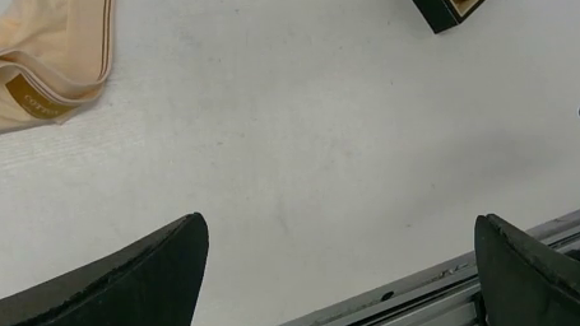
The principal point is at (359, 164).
**Relative to the point where the closed fingertips meet, find the position of the yellow label along the camera axes x right, y down, z forward. Give the answer in meters.**
(-0.244, -0.067, 0.223)

